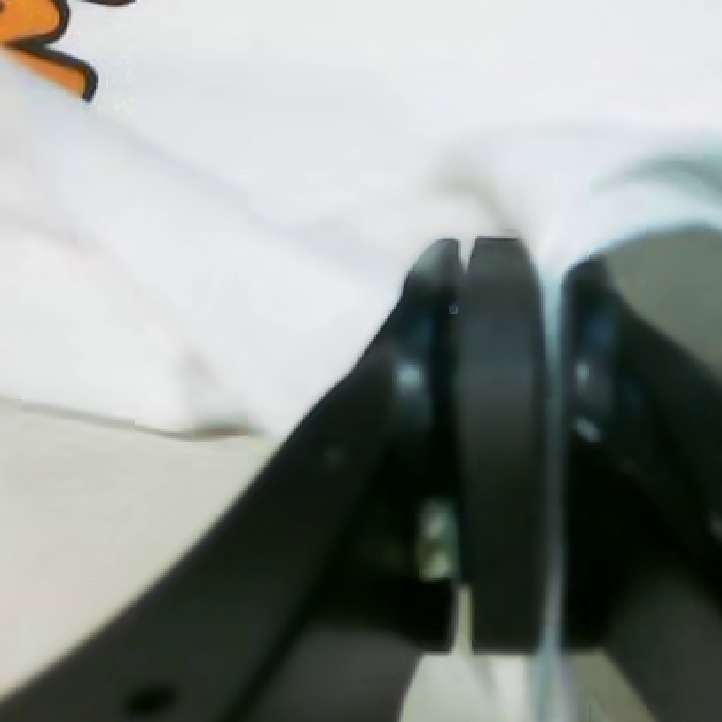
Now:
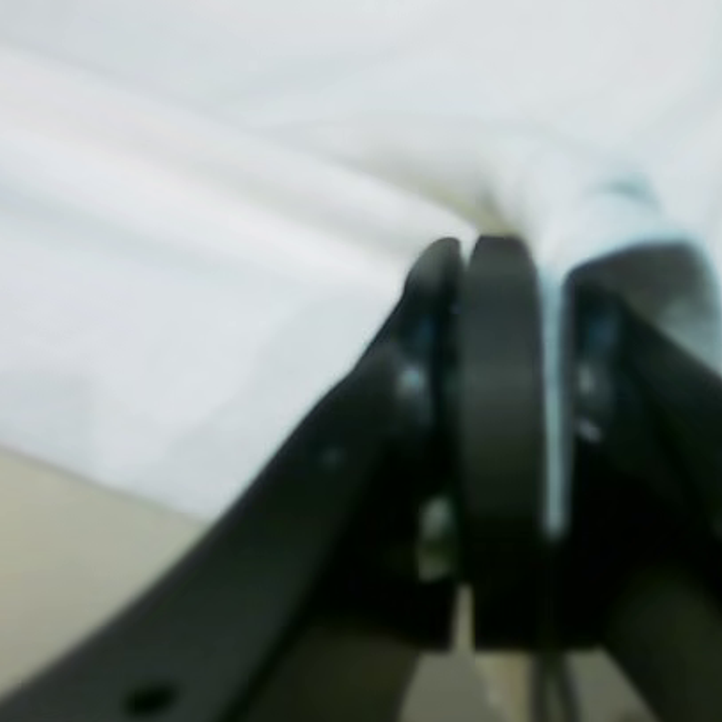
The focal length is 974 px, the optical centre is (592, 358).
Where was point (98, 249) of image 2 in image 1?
hidden
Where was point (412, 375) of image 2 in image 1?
on the gripper
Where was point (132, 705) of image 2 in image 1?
on the gripper
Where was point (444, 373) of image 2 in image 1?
on the gripper
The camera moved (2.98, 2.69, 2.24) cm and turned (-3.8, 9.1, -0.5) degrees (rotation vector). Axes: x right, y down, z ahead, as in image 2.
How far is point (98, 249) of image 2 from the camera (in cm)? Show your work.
In image 1: hidden, so can't triangulate
Depth ≈ 15.9 cm
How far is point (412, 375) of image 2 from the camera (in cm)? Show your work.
In image 1: it moves with the camera, so can't triangulate
Depth ≈ 9.5 cm
